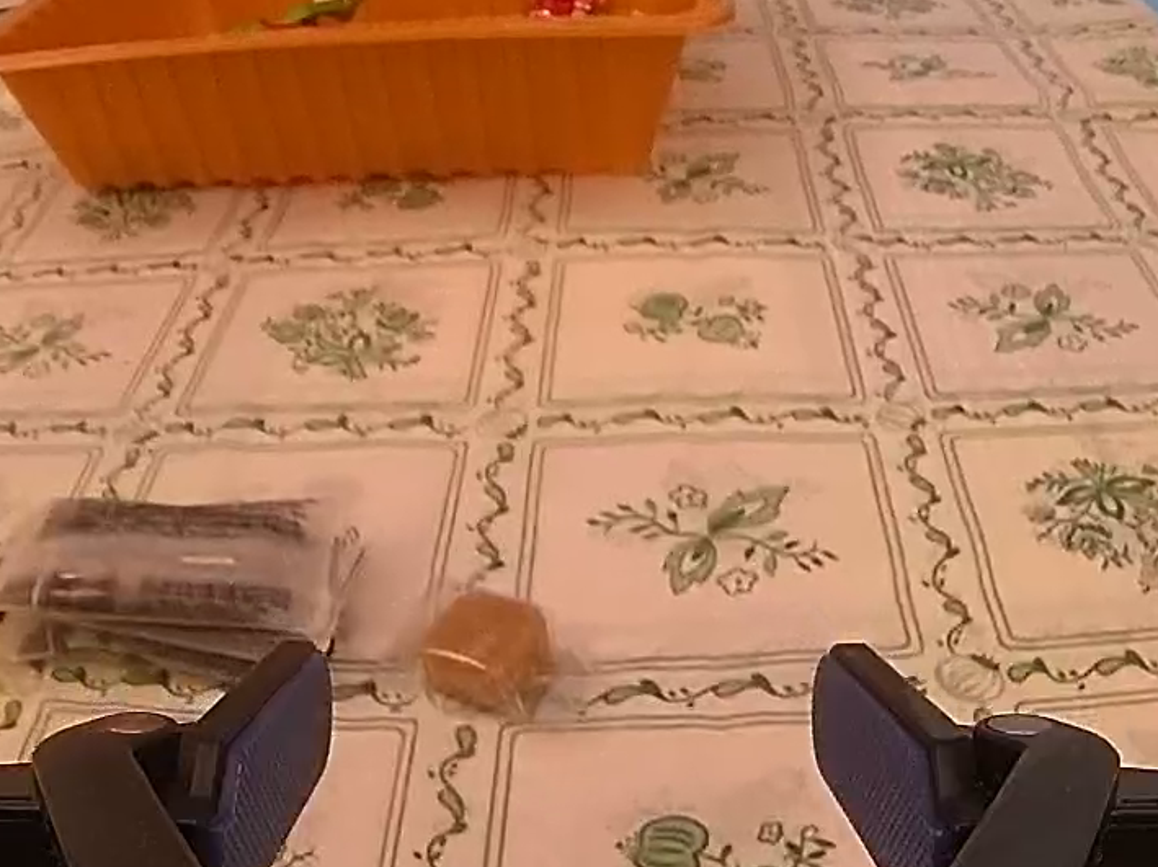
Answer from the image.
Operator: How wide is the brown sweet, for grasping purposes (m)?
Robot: 0.027 m.
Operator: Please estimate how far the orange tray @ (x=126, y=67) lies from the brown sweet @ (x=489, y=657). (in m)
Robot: 0.262 m.
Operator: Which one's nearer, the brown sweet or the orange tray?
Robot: The brown sweet.
